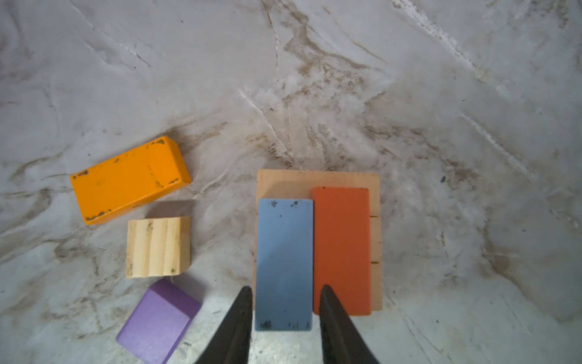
The orange block at [128, 181] is positioned to the gripper's left.
The forward offset of the orange block at [128, 181] from the gripper's fingertips along the approach axis is 0.04 m.
Horizontally, the tan cube at [158, 238] is offset from the gripper to the left.
The straight-line distance between the gripper tips and the purple cube at [152, 331] is 0.08 m.
For the fingers to point right at the orange block at [128, 181], the wrist-cam view says move up.
